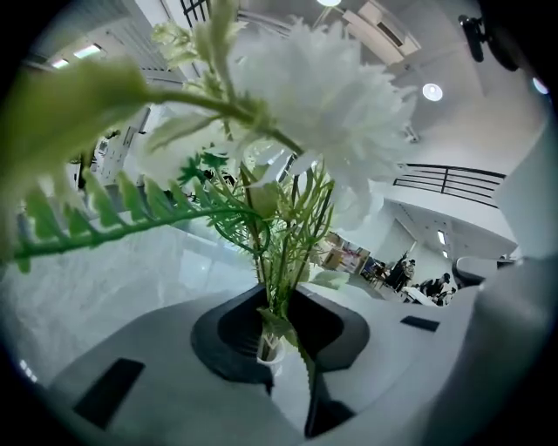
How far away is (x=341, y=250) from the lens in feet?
10.264

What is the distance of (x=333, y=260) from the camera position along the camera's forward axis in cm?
306.0

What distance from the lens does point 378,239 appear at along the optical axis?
4.054m

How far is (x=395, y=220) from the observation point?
4.062 m

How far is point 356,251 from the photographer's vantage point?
11.741 ft

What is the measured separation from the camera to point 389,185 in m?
3.516

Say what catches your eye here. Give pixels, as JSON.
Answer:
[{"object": "green stems", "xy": [277, 261]}]

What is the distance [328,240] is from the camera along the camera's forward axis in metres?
3.286
